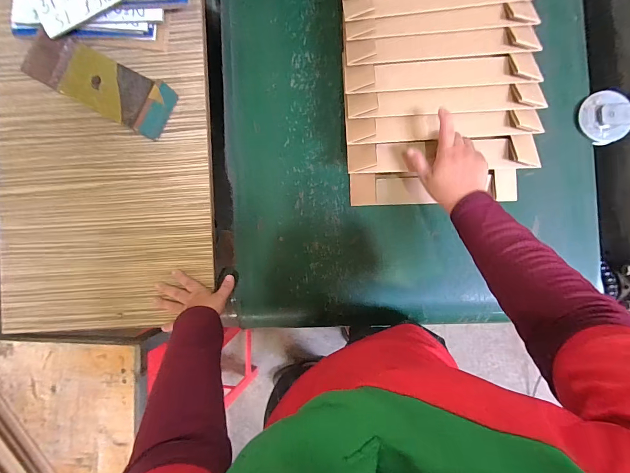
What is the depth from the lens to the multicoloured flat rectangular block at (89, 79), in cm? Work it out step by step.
Edges: (28, 50), (169, 118)
Physical span across the view ≈ 28.9 cm
Apparent span = sqrt((169 - 28)^2 + (118 - 50)^2) = 157 px
Focal length ≈ 320 px
Distance from the camera = focal length * physical span / apparent span = 320 * 28.9 / 157 = 58.9 cm
